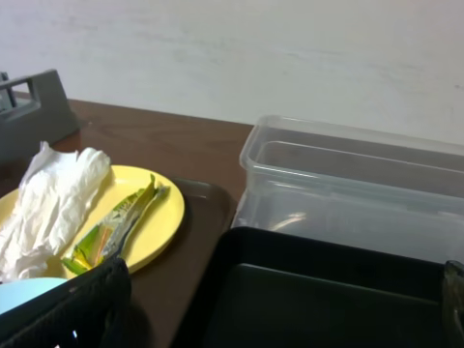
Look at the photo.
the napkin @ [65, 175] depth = 345 millimeters
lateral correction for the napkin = left
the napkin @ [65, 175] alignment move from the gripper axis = 240 millimeters left, 75 millimeters down
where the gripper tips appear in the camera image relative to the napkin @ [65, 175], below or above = below
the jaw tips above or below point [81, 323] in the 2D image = above
